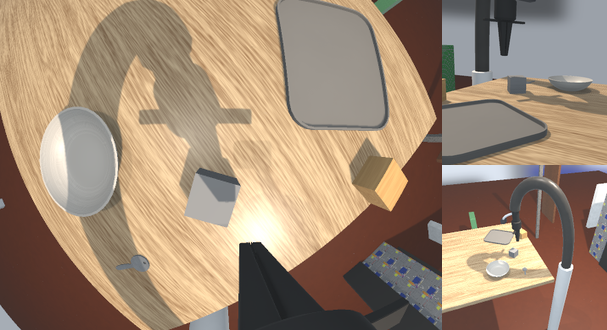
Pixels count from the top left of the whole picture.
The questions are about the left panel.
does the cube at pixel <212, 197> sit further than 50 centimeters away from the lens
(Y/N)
N.
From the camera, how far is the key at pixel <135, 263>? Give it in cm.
It's roughly 25.0 centimeters from the lens.
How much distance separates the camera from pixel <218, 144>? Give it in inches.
It's 9.4 inches away.
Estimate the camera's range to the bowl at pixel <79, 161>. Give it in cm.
23.4 centimeters.
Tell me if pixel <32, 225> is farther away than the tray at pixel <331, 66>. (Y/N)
Y.
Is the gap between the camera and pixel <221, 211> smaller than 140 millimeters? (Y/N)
N.
